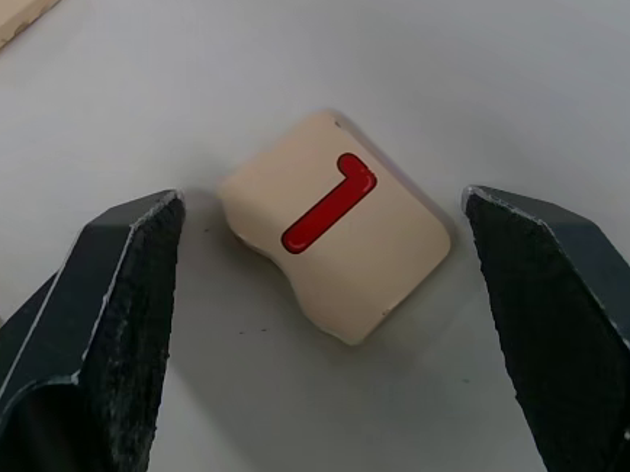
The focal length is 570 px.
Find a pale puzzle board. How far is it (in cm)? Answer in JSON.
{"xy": [315, 204], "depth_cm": 10.2}
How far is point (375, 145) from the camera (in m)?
0.112
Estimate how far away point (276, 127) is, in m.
0.114
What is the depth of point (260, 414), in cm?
9.2
